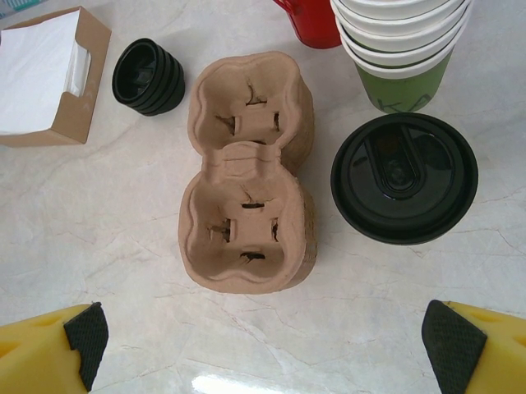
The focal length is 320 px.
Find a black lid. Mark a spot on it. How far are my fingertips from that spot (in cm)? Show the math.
Where the fingertips would meet: at (264, 319), depth ≈ 9.3 cm
Black lid: at (404, 176), depth ≈ 20.0 cm
Forward = object depth − fingertip depth = 20.0 − 9.3 = 10.7 cm
Right of the fingertips ≈ 8.9 cm
Down from the fingertips ≈ -4.8 cm
Distance = √(forward² + right² + down²) = √(10.7² + 8.9² + (-4.8)²) = 14.7 cm
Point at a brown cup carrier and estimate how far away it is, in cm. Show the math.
Position in the image: (247, 235)
Edge pixels: (243, 56), (248, 293)
Size in pixels = √((248 − 243)² + (293 − 56)²) = 237 px
Real size ≈ 20.9 cm
Depth = focal length × real size / size in pixels = 320 × 20.9 / 237 = 28.2 cm
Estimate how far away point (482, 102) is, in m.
0.30
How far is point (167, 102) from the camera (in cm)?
42.6
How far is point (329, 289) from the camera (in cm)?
31.8
